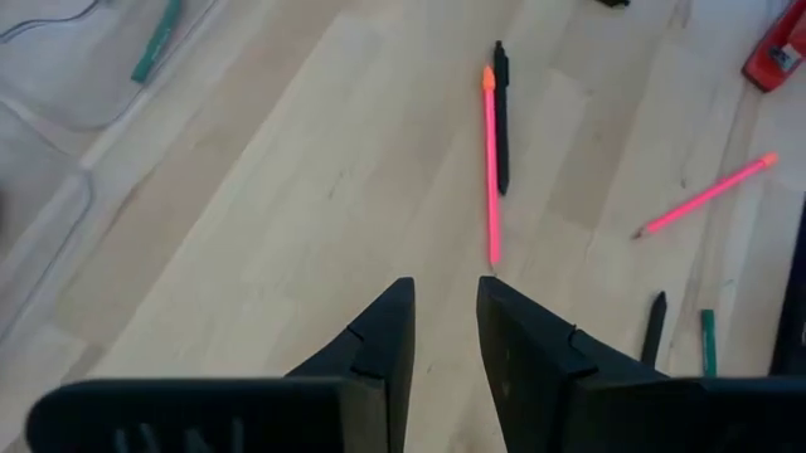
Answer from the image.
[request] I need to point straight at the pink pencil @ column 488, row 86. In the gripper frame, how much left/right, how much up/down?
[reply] Shift 2.4 inches right and 2.1 inches up.
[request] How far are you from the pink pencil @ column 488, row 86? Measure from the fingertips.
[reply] My estimate: 11.6 inches.
